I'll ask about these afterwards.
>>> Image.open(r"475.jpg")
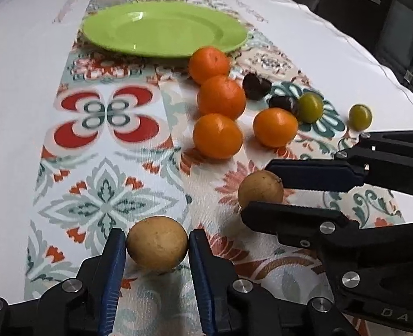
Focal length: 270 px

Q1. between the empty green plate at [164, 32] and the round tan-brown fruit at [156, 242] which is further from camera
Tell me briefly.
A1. The more distant is the empty green plate.

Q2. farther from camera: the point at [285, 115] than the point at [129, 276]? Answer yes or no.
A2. yes

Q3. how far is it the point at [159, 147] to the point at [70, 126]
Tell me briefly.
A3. Best guess: 7.5 centimeters.

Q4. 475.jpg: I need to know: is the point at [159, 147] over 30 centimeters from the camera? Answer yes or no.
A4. no

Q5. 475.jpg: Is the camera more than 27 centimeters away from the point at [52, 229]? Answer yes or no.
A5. no

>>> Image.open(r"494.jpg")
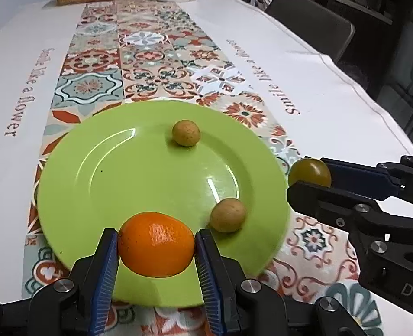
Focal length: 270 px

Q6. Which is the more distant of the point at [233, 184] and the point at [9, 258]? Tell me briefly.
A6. The point at [233, 184] is further.

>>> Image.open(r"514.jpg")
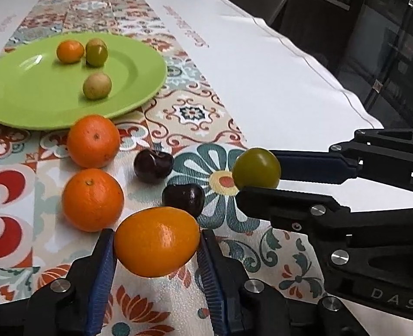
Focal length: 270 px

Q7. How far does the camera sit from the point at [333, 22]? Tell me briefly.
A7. About 197.9 centimeters from the camera.

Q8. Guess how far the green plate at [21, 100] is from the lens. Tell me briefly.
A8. It's about 21.7 centimeters away.

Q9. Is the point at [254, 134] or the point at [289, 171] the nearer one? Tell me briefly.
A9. The point at [289, 171] is nearer the lens.

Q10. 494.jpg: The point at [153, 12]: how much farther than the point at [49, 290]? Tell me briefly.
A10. That's about 56.1 centimeters.

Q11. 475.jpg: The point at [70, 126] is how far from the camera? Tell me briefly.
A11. Somewhere near 18.9 centimeters.

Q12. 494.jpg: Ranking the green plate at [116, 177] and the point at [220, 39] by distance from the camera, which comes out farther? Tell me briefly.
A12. The point at [220, 39] is deeper.

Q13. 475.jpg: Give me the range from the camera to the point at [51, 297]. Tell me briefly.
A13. The camera is 6.4 centimeters from the point at [51, 297].

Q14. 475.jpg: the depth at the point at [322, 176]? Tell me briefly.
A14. Around 14.1 centimeters.

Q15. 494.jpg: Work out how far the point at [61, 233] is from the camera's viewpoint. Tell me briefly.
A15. The point at [61, 233] sits about 16.8 centimeters away.

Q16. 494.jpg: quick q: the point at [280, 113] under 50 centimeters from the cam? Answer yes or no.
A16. yes

